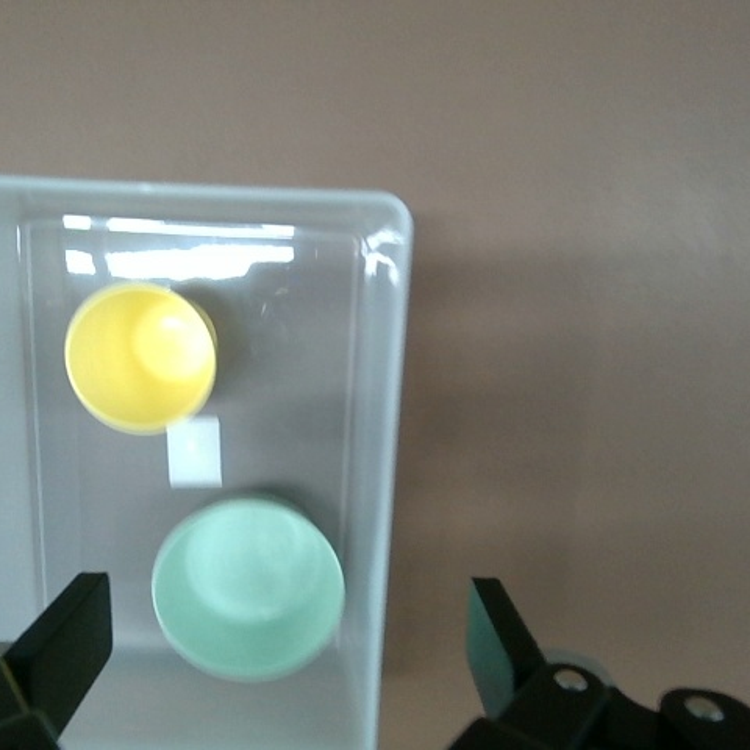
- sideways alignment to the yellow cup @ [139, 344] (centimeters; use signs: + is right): -11
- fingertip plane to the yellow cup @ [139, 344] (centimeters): 24
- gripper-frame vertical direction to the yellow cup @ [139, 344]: up
